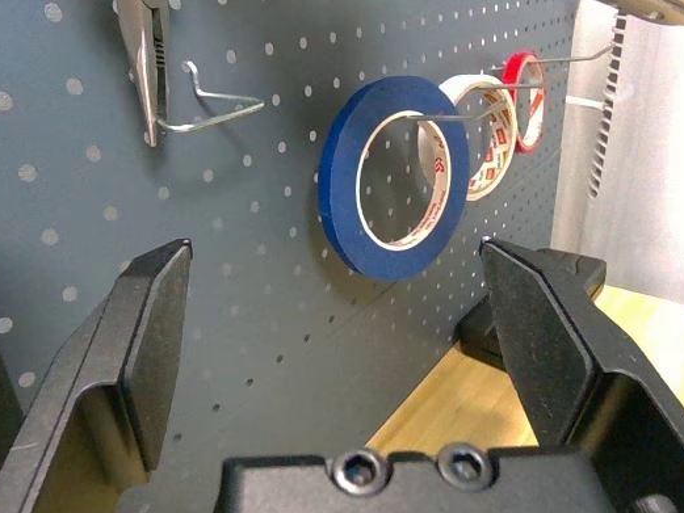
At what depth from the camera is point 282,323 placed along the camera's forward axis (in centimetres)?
30.9

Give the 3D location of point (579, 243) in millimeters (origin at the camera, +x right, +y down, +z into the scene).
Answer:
(415, -23, 908)

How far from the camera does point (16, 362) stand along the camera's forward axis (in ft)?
0.609

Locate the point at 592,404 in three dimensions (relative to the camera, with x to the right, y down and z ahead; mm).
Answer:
(42, 25, 86)

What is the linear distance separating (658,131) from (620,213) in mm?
139

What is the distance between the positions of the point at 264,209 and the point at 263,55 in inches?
3.09

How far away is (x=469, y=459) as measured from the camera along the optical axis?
0.063 m

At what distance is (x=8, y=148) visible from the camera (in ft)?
0.553

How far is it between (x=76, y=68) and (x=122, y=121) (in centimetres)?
2.6

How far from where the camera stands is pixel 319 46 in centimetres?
28.3

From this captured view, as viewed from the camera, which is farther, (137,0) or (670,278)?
(670,278)

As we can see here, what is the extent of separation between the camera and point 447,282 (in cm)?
49.6

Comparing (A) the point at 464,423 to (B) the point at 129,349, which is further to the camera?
(A) the point at 464,423

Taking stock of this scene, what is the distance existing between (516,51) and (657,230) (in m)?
0.496

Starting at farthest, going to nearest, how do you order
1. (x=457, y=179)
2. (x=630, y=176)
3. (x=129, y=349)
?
(x=630, y=176), (x=457, y=179), (x=129, y=349)

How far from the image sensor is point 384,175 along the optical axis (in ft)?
1.155

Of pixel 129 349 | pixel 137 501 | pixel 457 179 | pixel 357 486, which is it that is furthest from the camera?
pixel 457 179

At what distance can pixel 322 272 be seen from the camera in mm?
330

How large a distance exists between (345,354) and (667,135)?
0.686m

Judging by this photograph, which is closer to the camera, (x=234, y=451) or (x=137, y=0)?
(x=137, y=0)

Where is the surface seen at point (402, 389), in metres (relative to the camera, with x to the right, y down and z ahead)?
(0.054, 0.119, 0.466)

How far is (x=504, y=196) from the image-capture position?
56.7 centimetres

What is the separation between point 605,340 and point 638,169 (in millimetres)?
860
